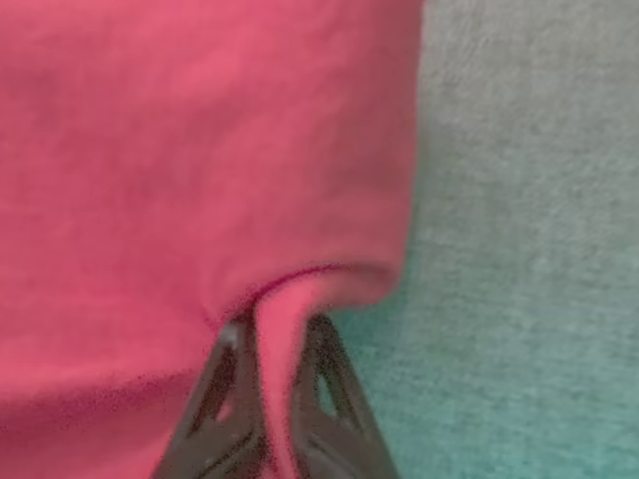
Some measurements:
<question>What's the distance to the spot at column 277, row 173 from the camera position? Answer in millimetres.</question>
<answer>93 millimetres.</answer>
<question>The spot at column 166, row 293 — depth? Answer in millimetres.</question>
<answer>102 millimetres.</answer>
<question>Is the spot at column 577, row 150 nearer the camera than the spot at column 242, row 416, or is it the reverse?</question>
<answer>The spot at column 242, row 416.</answer>
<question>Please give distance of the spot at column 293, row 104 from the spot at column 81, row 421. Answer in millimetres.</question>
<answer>56 millimetres.</answer>
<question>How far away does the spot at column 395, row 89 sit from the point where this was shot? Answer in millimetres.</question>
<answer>99 millimetres.</answer>
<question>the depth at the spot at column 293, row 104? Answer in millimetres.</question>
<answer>93 millimetres.</answer>
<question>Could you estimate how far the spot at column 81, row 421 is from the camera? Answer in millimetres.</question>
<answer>95 millimetres.</answer>
